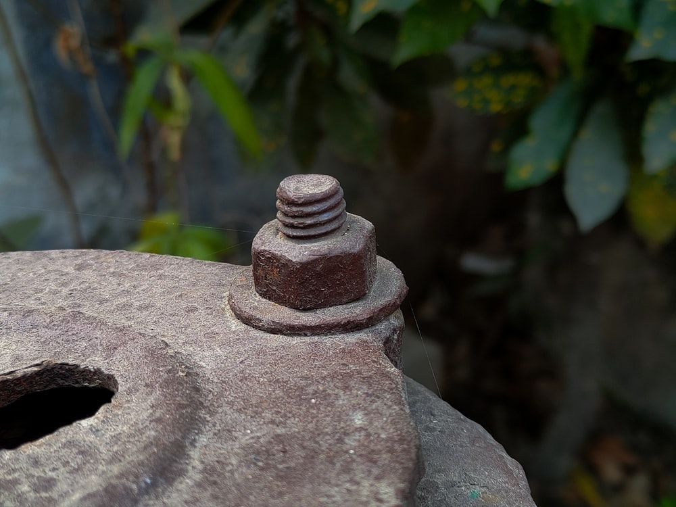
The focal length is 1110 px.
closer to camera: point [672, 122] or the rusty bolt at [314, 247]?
rusty bolt at [314, 247]
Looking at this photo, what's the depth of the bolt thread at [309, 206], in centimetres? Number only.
25.4
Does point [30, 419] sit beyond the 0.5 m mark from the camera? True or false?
False
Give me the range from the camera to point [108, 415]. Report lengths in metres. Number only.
0.236
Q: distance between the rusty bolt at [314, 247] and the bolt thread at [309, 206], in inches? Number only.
0.4
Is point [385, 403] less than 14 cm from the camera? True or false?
False
